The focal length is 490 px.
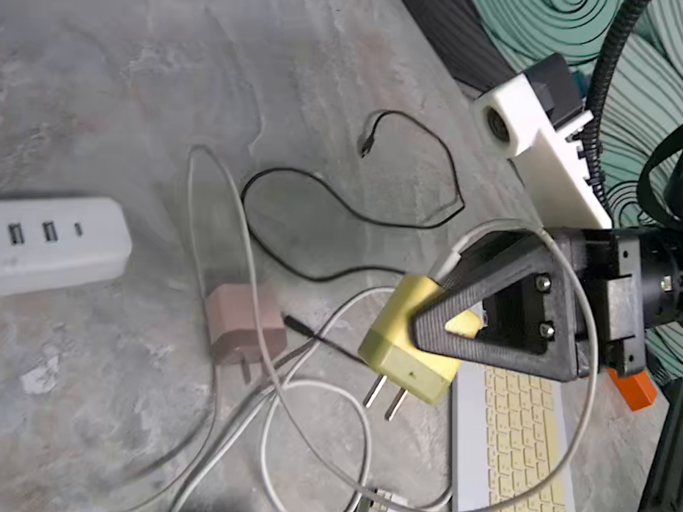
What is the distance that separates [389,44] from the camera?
2.080ft

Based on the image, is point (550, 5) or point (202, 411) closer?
point (202, 411)

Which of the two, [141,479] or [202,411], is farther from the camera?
[202,411]

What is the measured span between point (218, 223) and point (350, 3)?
14.45 inches

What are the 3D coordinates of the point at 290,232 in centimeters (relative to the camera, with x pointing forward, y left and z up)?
(42.7, 3.6, 1.8)

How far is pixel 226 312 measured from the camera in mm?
343

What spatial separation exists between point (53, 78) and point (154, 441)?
0.245m

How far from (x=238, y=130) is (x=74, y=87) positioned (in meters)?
0.110

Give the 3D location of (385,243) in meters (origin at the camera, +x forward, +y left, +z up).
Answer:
(0.471, -0.045, 0.011)

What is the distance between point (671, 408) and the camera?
0.584 meters

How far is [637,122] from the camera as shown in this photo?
23.01 inches

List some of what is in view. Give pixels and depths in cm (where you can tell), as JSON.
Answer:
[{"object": "orange block", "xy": [631, 388]}, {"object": "black cable", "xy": [350, 203]}, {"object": "yellow charger", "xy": [409, 357], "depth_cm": 22.2}]

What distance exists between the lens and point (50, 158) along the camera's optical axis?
0.370 meters

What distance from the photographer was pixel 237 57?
491 mm

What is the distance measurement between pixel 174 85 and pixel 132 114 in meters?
0.047

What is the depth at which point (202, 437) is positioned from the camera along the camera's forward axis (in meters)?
0.328

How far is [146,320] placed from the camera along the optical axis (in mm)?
347

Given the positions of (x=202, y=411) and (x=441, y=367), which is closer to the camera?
(x=441, y=367)
